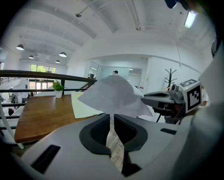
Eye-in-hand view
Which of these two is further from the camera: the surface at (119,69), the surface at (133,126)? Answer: It would be the surface at (119,69).
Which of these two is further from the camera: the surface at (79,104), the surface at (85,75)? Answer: It would be the surface at (85,75).
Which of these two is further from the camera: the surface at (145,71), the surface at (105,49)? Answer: It would be the surface at (145,71).
